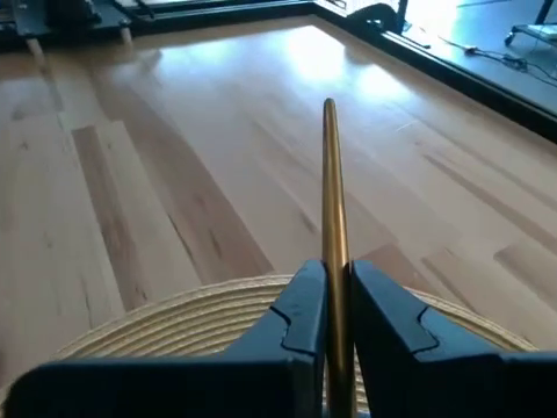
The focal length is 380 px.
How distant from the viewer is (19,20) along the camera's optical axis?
0.49 m

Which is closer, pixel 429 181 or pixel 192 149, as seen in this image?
pixel 429 181

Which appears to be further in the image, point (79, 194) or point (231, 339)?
point (79, 194)

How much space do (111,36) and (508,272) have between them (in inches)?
21.21

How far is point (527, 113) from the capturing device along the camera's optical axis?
0.38 m

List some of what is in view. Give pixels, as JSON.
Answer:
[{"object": "slim gold-coloured utensil", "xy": [330, 187]}]

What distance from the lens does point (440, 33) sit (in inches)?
124.42

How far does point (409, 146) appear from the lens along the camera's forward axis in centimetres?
34.6

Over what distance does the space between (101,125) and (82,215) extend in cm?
12.3

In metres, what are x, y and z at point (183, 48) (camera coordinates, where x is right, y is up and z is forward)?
(-0.125, 0.215, 0.512)

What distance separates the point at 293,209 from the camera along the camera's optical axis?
281 millimetres

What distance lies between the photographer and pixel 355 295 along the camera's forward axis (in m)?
0.09

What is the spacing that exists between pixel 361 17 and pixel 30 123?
0.46 meters

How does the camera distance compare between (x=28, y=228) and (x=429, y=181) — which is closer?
(x=28, y=228)

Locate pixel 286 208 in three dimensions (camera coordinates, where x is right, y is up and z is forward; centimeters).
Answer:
(0.6, 0.0, 28.2)

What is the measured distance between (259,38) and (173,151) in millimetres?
293

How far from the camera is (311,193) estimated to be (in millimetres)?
295

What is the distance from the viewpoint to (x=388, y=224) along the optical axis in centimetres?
27.0
